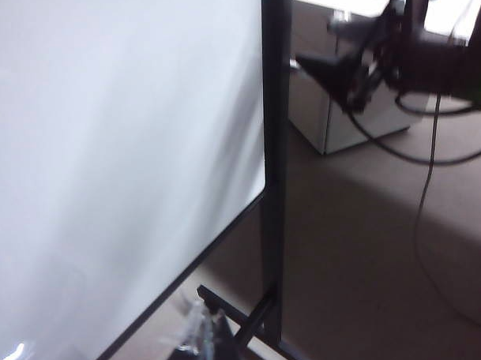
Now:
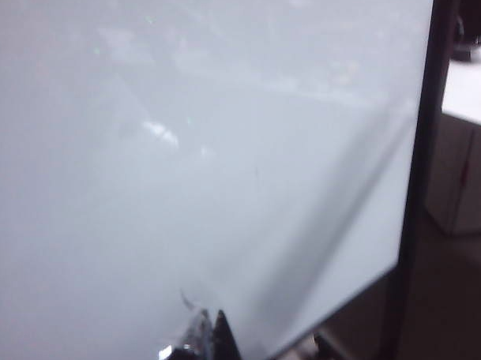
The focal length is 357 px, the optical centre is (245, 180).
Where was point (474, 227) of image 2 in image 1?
[343, 144]
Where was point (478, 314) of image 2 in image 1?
[354, 227]
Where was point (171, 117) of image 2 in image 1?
out of view
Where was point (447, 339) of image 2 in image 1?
[328, 257]
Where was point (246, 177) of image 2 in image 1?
out of view
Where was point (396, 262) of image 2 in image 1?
[263, 185]
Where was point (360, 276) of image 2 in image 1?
[216, 211]
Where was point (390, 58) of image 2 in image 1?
out of view
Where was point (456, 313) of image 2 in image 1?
[334, 229]
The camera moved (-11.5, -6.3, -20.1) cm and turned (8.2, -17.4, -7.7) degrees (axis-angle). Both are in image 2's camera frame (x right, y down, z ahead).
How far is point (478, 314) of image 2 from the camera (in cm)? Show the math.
Same point in image 1: (354, 227)
Lens distortion: small
With the camera's turn undone = (354, 227) rotated by (-8.2, 17.4, 7.7) degrees = (483, 318)
Disparity in x = 483 - 478 = 5 px, too small to triangulate
Estimated depth ≈ 130.9 cm
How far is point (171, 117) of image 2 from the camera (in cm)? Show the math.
Same point in image 1: out of view, so can't triangulate
Estimated depth ≈ 31.4 cm
